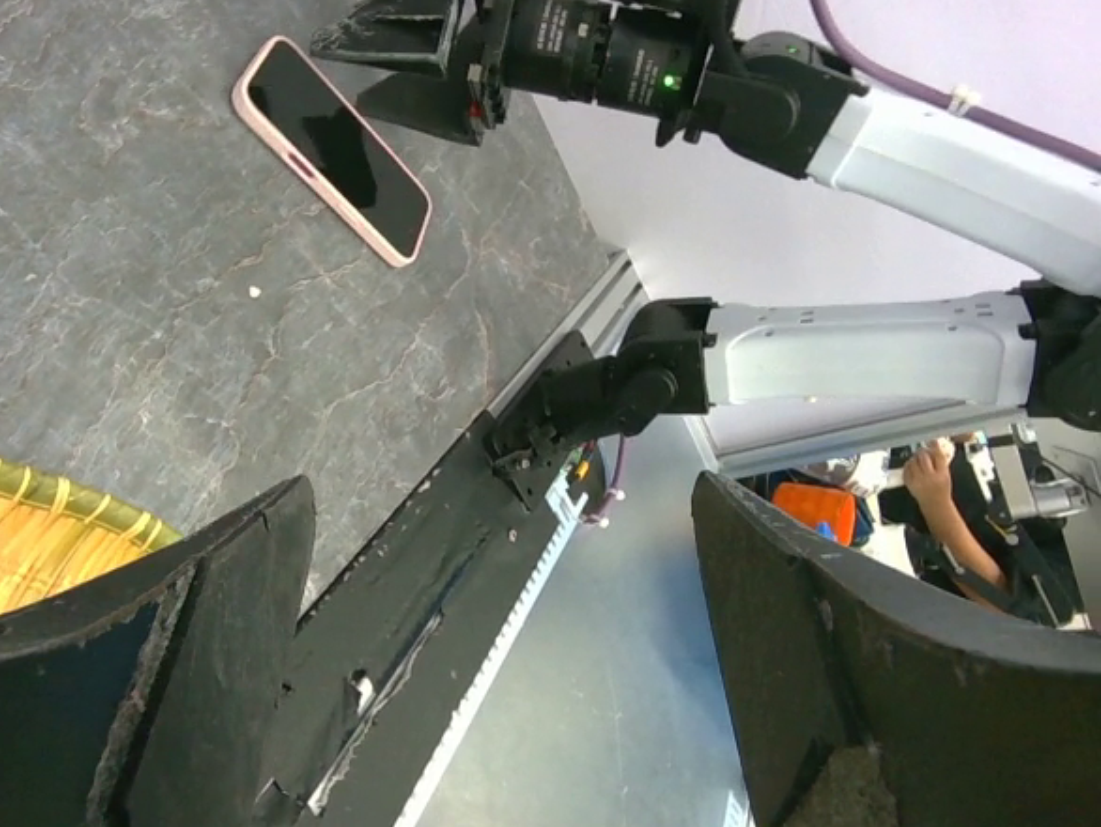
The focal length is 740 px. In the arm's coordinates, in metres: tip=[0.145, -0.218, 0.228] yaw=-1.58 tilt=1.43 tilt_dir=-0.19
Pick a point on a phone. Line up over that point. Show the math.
Phone: pixel (284, 96)
Spot straight below the gripper: (32, 602)
Gap right in the image ≈ 0.059 m
Gap up in the image ≈ 0.311 m
Image right, in the arm's axes = (cos(yaw), sin(yaw)) = (cos(-1.58), sin(-1.58)) = (-0.009, -1.000)
Image up, in the arm's axes = (-sin(yaw), cos(yaw)) = (1.000, -0.009)
Move = gap right · image right + gap up · image up = 0.059 · (-0.009, -1.000) + 0.311 · (1.000, -0.009) = (0.310, -0.062) m
Target = tip + move = (0.145, -0.218) + (0.310, -0.062) = (0.455, -0.280) m
Distance to move = √(0.310² + (-0.062)²) = 0.316 m
Lined up to begin with (within 0.02 m)? 0.316 ≥ 0.02, so no
